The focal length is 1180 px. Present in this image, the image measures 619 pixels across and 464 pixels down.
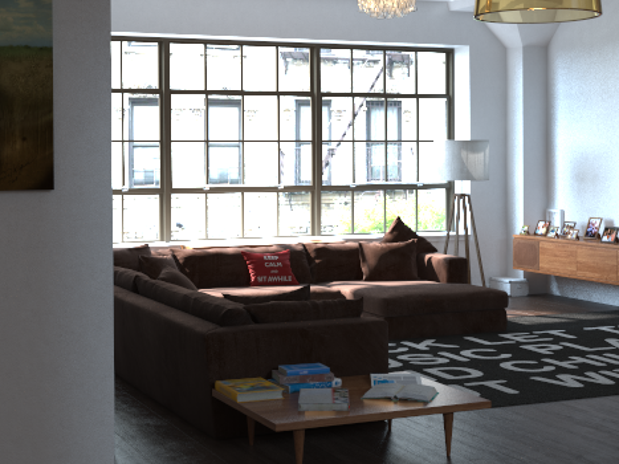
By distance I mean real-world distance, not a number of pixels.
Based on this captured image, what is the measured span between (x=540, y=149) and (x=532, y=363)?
14.6 feet

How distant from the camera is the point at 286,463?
555 cm

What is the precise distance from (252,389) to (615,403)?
233 cm

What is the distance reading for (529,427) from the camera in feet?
20.4

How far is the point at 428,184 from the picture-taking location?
1226cm

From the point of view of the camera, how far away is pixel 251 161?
37.6 ft

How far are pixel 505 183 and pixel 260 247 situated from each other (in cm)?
323

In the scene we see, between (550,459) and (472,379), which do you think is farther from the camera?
(472,379)

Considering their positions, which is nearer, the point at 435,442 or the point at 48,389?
the point at 48,389

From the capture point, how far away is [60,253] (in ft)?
11.9

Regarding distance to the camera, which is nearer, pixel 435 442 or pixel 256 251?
pixel 435 442

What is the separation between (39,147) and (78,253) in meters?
0.35

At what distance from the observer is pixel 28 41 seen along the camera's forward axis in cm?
352

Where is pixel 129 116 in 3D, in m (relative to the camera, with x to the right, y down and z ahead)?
(-1.68, -1.08, 10.95)

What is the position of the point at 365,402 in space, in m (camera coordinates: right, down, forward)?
(0.26, 0.80, 5.59)

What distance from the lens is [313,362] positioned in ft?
20.3

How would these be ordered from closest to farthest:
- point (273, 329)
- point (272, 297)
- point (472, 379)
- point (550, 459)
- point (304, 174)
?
point (550, 459), point (273, 329), point (272, 297), point (472, 379), point (304, 174)

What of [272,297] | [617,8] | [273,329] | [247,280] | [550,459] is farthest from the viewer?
[617,8]

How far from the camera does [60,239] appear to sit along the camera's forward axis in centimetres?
362

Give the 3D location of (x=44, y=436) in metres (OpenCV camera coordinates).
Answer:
(-0.81, 0.63, 3.64)

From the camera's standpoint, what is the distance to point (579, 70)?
11518 millimetres

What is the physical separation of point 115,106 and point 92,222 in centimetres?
741

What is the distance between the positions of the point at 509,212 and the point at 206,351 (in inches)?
270
